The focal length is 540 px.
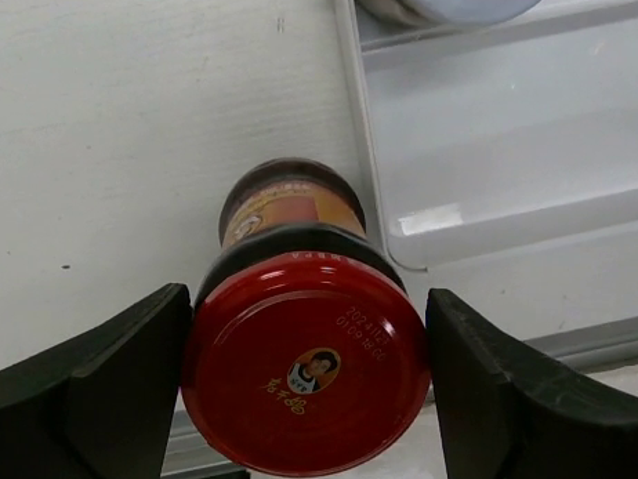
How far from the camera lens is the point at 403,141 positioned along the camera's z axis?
0.904 ft

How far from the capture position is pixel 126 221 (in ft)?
0.935

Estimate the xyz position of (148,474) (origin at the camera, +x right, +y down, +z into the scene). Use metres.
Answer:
(-0.036, 0.050, 0.116)

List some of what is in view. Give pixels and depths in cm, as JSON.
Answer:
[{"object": "white tray", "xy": [558, 166], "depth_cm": 28.6}, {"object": "table", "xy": [104, 109], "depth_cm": 26.4}, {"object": "red-lidded jar", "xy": [305, 378], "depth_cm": 13.2}]

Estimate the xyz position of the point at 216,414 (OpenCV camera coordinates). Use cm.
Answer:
(-2.5, 4.3, 13.4)

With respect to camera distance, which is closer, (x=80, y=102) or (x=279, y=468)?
(x=279, y=468)

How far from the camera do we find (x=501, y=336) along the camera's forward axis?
10.5 centimetres

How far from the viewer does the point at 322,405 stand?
5.31 inches

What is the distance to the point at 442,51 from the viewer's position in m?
0.261

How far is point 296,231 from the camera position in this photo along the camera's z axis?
0.144 metres

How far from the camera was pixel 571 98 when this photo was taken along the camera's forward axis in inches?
10.76

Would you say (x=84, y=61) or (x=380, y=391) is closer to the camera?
(x=380, y=391)

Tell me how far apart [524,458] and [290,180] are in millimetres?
146

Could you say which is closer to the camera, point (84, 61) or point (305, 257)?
point (305, 257)

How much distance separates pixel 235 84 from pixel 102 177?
8.3 cm

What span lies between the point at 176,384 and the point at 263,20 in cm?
18.4

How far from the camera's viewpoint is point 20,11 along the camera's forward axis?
246 mm

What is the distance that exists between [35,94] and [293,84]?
12.4cm
